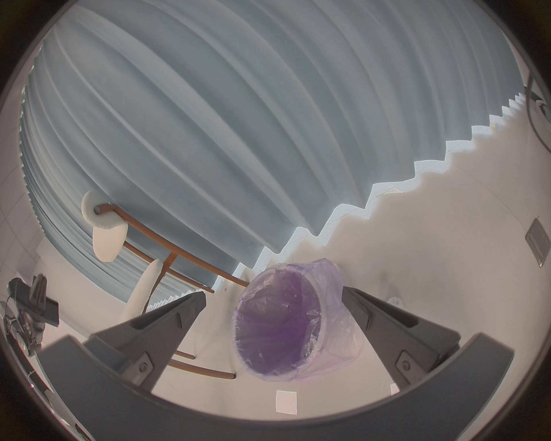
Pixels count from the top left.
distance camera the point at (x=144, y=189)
44.3 centimetres
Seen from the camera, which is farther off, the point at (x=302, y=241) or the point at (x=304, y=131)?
the point at (x=302, y=241)
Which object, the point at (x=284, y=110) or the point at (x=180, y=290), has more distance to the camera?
the point at (x=180, y=290)
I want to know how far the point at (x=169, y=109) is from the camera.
32.7 centimetres
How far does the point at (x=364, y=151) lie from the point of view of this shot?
41.9 centimetres
